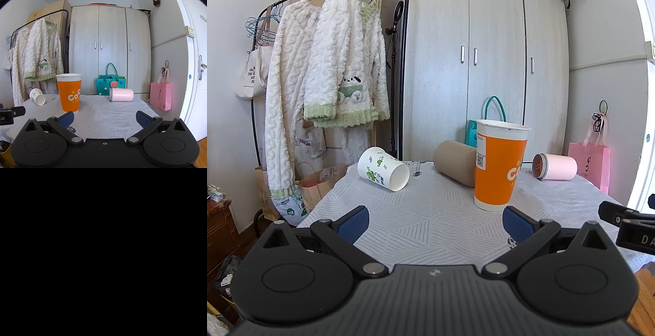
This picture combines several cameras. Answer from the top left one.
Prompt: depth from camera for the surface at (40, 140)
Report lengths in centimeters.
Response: approximately 4.8 centimeters

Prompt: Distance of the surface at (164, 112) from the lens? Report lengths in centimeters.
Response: approximately 85.6 centimeters

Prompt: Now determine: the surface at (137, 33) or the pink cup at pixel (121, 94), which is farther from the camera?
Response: the surface at (137, 33)

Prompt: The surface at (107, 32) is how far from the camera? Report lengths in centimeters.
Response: approximately 100.8 centimeters

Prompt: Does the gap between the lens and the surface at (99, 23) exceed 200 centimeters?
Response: no

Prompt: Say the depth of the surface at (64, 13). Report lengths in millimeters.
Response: approximately 1002 millimeters

